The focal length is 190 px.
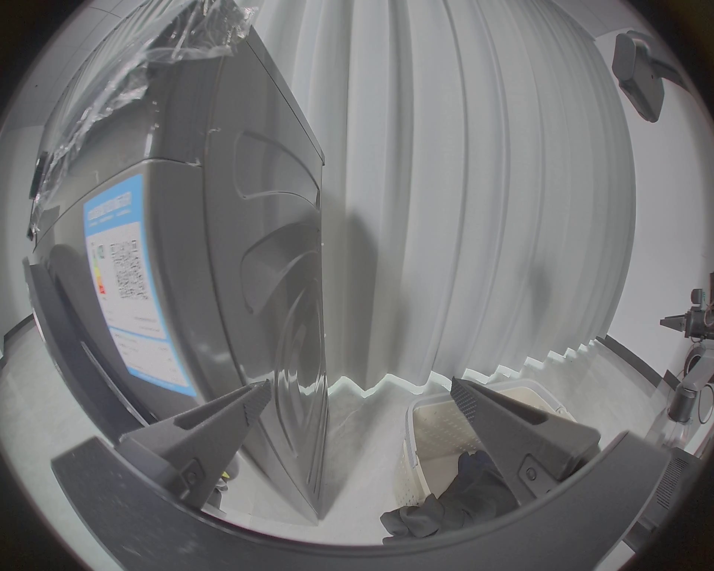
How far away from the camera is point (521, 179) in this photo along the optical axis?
54.7 centimetres

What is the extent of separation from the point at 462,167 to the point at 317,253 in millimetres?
509

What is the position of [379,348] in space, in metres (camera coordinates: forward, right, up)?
(0.710, 0.088, -0.239)

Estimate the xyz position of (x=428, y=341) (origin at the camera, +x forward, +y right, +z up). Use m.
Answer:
(0.704, 0.278, -0.216)

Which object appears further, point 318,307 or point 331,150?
point 331,150

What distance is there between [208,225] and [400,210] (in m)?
0.585

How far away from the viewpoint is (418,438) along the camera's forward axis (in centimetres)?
40.4

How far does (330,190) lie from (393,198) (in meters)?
0.191

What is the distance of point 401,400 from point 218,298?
2.771ft

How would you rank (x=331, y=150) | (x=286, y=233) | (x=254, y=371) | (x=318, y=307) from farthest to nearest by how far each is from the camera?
(x=331, y=150) > (x=318, y=307) > (x=286, y=233) > (x=254, y=371)

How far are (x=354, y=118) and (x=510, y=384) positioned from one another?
89.0 centimetres

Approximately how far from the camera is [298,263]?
257mm

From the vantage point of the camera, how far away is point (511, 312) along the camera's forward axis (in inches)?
27.01

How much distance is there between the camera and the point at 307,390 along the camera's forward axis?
30.6 centimetres

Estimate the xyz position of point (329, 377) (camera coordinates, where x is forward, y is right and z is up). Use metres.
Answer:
(0.742, -0.110, -0.378)

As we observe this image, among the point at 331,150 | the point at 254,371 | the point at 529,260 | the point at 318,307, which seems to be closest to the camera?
the point at 254,371

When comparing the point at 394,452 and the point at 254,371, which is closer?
the point at 254,371

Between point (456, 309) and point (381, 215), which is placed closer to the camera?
point (381, 215)

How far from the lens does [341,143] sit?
0.516 m

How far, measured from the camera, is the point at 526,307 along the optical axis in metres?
0.729

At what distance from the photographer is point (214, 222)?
0.276ft

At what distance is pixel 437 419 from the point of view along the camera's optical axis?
38.4 cm

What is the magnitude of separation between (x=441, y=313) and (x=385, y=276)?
254mm
